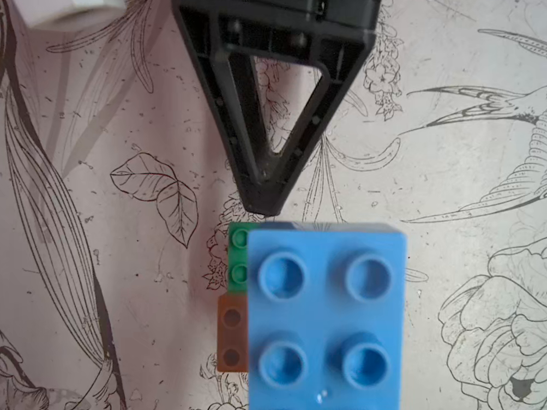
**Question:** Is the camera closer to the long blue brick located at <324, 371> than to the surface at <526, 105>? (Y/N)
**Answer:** Y

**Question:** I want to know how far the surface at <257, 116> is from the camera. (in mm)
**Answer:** 171 mm

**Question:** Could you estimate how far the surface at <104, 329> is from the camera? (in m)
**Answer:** 0.253 m

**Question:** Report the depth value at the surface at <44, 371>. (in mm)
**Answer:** 255 mm

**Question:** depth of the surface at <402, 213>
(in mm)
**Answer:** 239 mm

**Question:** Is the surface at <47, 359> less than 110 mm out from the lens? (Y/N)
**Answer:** N

